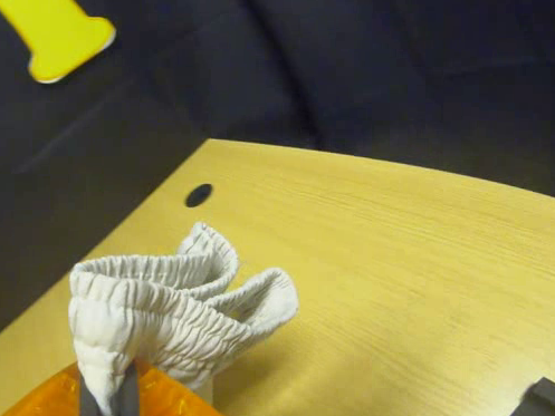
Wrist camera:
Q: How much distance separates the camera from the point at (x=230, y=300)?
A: Roughly 16.8 cm.
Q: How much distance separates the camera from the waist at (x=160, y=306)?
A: Roughly 12.0 cm.
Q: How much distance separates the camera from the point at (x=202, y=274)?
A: Roughly 17.1 cm.
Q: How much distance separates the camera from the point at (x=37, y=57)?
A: Roughly 40.6 cm.
